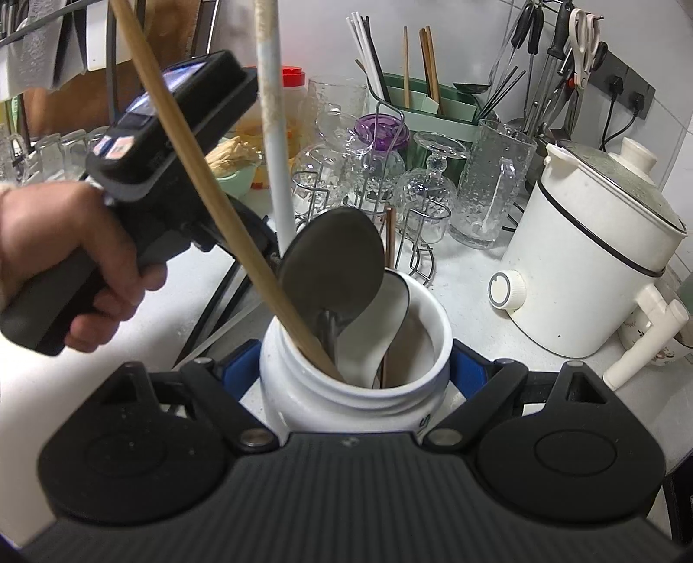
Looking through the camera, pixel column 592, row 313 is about 9.0 inches away.
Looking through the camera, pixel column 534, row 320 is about 10.8 inches away.
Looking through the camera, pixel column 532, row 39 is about 12.8 inches away.
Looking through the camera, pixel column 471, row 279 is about 13.7 inches away.
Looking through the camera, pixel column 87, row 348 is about 5.1 inches away.
